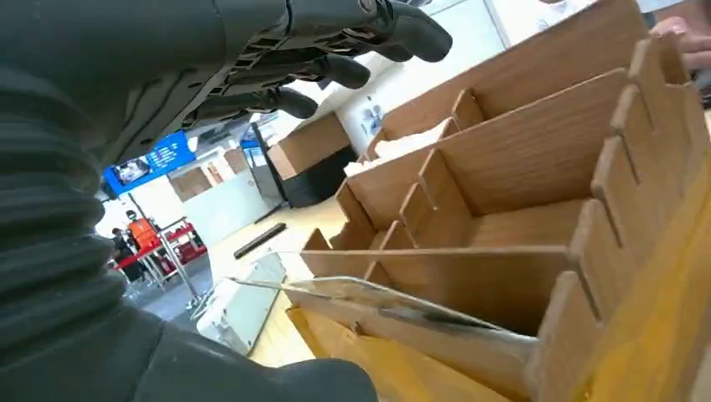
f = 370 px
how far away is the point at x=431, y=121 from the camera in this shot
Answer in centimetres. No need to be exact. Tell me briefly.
Seen from the camera, the point at x=431, y=121 lies at a depth of 24 centimeters.
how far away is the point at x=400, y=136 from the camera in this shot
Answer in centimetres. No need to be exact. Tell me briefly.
Seen from the camera, the point at x=400, y=136 lies at a depth of 26 centimeters.
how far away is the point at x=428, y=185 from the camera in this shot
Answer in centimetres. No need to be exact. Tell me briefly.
Seen from the camera, the point at x=428, y=185 lies at a depth of 19 centimeters.
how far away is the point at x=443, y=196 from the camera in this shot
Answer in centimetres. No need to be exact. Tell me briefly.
Seen from the camera, the point at x=443, y=196 lies at a depth of 19 centimeters.
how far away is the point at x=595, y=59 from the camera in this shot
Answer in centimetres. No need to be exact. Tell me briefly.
Seen from the camera, the point at x=595, y=59 lies at a depth of 16 centimeters.
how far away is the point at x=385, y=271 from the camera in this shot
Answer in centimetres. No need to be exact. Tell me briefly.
Seen from the camera, the point at x=385, y=271 lies at a depth of 16 centimeters.
